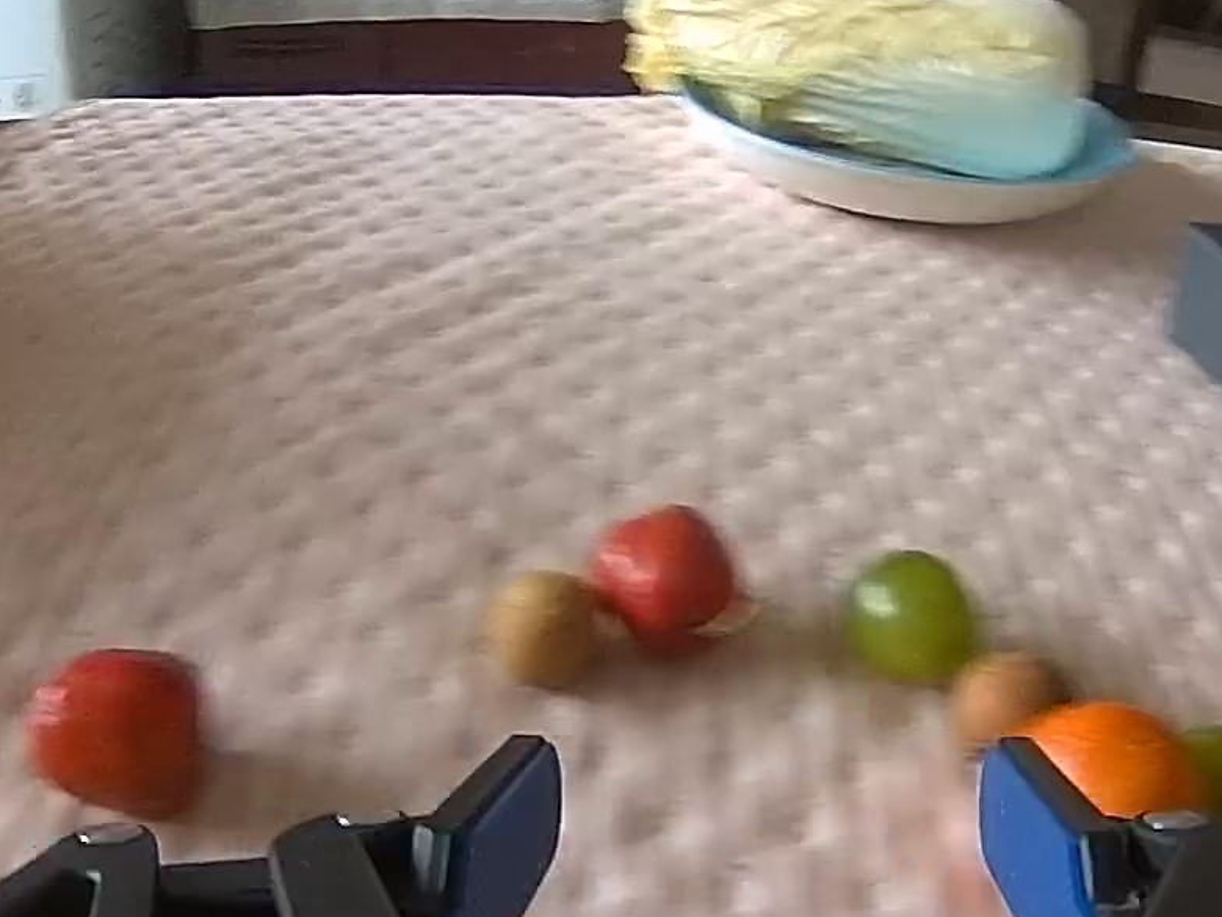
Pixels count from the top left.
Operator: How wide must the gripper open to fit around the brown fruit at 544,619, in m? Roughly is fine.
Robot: ~0.02 m.
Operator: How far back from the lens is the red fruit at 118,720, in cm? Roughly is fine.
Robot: ~18 cm.
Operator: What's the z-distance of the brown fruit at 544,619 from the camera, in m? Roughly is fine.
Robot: ~0.23 m.
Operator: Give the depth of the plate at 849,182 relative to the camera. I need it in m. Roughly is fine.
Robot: ~0.43 m.
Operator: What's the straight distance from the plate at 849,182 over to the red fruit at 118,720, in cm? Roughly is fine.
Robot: ~33 cm.
